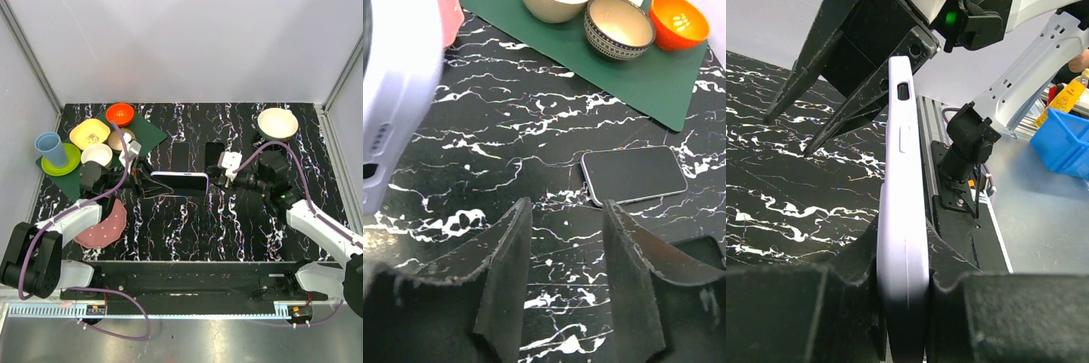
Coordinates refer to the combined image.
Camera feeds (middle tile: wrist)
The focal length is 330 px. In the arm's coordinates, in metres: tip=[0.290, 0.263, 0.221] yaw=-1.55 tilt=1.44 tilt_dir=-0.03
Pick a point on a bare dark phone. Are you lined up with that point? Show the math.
Bare dark phone: pixel (634, 174)
Where the gripper would land, going straight down: (492, 292)
Error right in the picture ≈ 0.162 m
Error up in the picture ≈ 0.151 m
Picture right, in the arm's axes = (cos(yaw), sin(yaw)) = (cos(-1.55), sin(-1.55)) = (0.021, -1.000)
Picture up, in the arm's axes = (-sin(yaw), cos(yaw)) = (1.000, 0.021)
Move = error right · picture right + error up · picture up = 0.162 · (0.021, -1.000) + 0.151 · (1.000, 0.021) = (0.154, -0.159) m
Goal = tip + move = (0.290, 0.263) + (0.154, -0.159) = (0.444, 0.104) m
Length of the move = √(0.154² + (-0.159)²) = 0.221 m
Lined up (within 0.02 m)? 0.221 ≥ 0.02, so no
